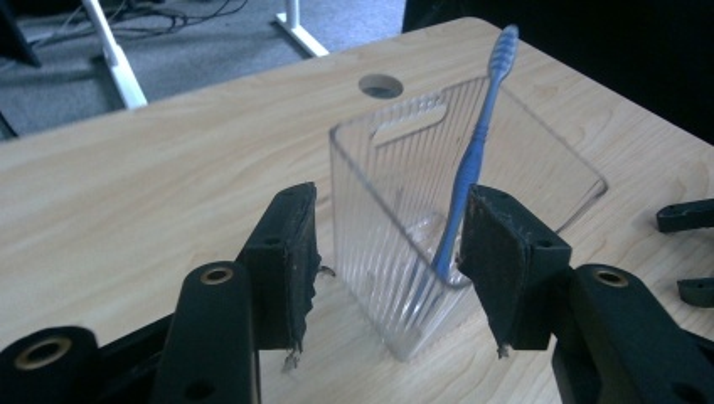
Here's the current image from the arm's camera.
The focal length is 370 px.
Input: Which of pixel (635, 223) and pixel (361, 206) is the camera farther from?
Output: pixel (635, 223)
Input: In this photo, does pixel (470, 268) lie less than 7 centimetres from the point the shot was taken from? Return a boolean.
Output: false
Input: how far away is pixel (7, 133) from pixel (635, 223)
In centimetres, please. A rough figure will do. Just the number.
Output: 161
Input: In this image, which is closer: pixel (681, 199) or pixel (147, 238)?
Output: pixel (147, 238)
Input: What's the camera depth reading for pixel (7, 133) in centimetres? A rough figure will do. Just the number.
Output: 115
Input: distance pixel (681, 199) and pixel (147, 238)
In centimetres, please. A rough figure will do. Just the number.
Output: 45
Input: From where this photo was taken, how far away is pixel (149, 182) in centimetres? A rough figure will do. Just the number.
Output: 29
